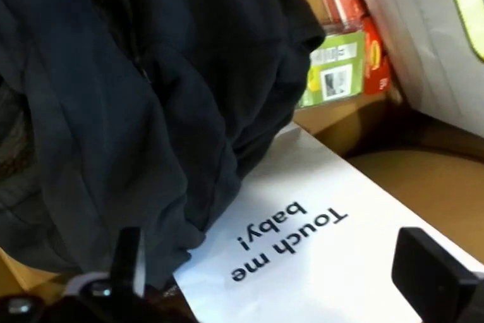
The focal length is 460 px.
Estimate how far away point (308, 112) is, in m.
0.587
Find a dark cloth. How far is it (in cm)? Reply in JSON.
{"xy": [110, 81], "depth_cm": 35.0}
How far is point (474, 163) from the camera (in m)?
0.491
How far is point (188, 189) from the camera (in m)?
0.396
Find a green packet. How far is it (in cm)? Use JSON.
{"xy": [338, 58], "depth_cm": 55.2}
